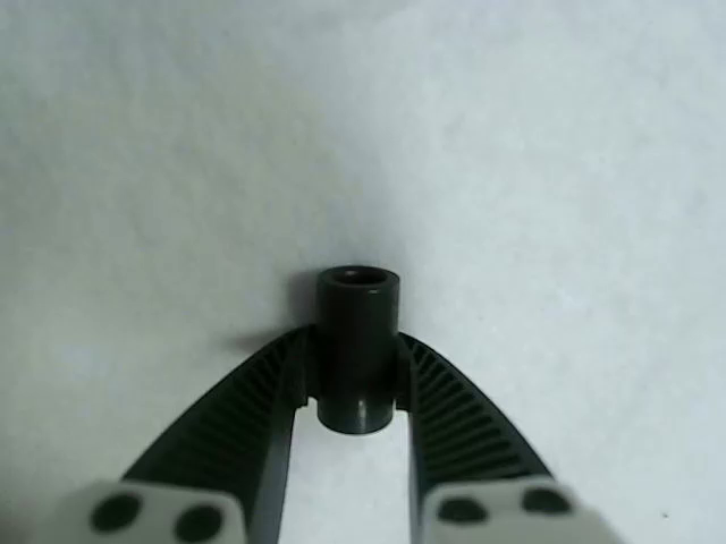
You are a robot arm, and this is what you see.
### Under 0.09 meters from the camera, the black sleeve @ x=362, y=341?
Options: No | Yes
No

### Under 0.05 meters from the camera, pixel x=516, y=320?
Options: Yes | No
No

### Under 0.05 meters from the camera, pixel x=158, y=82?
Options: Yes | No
No

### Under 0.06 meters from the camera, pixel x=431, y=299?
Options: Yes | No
No

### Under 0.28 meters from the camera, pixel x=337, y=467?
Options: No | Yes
Yes

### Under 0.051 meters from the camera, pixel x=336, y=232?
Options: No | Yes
No

